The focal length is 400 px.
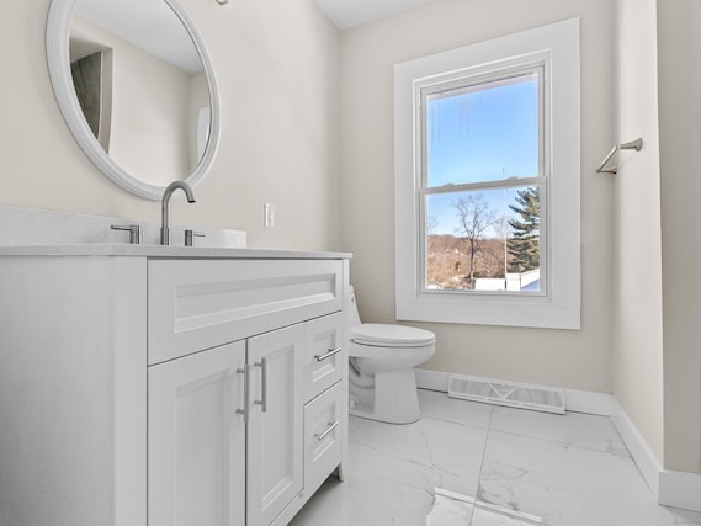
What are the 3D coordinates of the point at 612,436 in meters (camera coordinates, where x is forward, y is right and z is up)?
(1.80, 1.17, -0.78)

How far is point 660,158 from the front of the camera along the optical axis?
1325 millimetres

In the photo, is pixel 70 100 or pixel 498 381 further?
pixel 498 381

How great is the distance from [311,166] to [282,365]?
4.92ft

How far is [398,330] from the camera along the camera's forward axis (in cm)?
208

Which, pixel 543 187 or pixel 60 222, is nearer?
pixel 60 222

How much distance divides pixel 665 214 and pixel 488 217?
105 cm

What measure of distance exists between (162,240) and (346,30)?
2.09 metres

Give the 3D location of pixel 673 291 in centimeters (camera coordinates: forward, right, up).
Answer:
(130, 104, -9)

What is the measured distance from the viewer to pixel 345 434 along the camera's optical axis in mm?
1410

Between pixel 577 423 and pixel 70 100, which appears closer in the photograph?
pixel 70 100

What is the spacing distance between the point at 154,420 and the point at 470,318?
191 centimetres

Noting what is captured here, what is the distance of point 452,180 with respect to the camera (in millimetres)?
2408

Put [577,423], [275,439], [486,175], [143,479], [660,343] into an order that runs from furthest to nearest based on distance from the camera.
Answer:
[486,175] > [577,423] > [660,343] > [275,439] > [143,479]

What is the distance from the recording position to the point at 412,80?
7.95 ft

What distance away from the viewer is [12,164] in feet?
3.22

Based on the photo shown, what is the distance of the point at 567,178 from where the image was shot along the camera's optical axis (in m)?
2.08

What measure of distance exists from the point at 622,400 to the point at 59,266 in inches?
85.6

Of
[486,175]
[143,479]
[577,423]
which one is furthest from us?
[486,175]

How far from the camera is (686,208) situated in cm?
129

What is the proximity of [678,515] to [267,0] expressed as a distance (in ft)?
8.62

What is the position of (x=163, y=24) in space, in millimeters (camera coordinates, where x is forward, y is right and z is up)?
(1380, -656, 837)

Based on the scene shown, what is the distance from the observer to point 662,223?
4.33 ft
